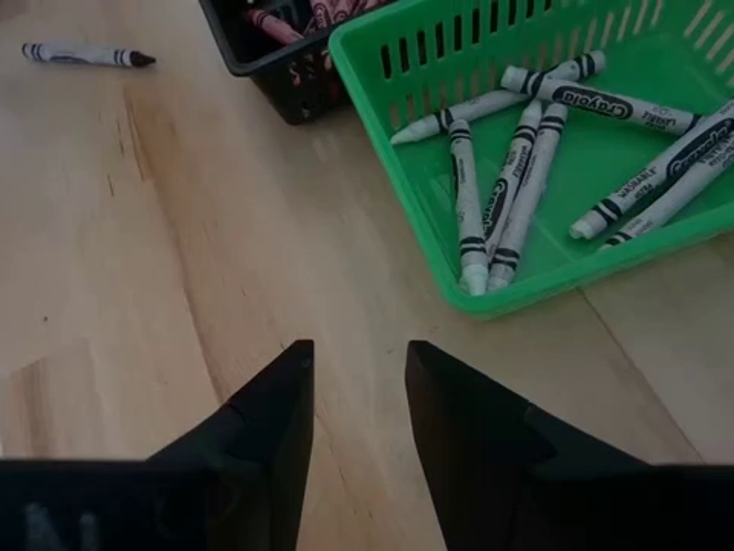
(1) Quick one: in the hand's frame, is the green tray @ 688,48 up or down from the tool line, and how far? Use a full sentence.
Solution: The TCP, moving up or down in the gripper frame to center on the green tray @ 688,48, needs to go 7.6 cm up.
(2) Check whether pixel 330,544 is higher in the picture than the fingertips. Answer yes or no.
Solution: No.
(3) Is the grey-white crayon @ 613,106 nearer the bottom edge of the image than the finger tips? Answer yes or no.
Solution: No.
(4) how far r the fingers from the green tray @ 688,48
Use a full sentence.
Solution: The distance from the fingertips to the green tray @ 688,48 is 19.7 cm.
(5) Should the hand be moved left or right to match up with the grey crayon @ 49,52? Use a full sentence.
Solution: To center on the grey crayon @ 49,52, the arm must translate left.
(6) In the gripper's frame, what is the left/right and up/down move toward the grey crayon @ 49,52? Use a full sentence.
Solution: In the end effector's frame, pointing the fingers straight at the grey crayon @ 49,52 calls for a shift of 17.0 cm to the left and 8.2 cm up.
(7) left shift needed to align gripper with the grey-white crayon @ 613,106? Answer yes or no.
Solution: No.
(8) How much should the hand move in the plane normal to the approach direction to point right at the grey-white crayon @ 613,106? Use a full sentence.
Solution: To center the grey-white crayon @ 613,106 on the tool axis, the gripper moves 10.1 cm to the right and 5.4 cm up.
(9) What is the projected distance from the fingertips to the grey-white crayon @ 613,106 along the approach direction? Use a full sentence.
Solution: The remaining forward travel before the fingers are even with the grey-white crayon @ 613,106 is 10.2 cm.
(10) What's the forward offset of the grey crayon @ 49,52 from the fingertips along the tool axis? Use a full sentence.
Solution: In the pointing direction, the distance still to close between the jaws and the grey crayon @ 49,52 is 22.0 cm.
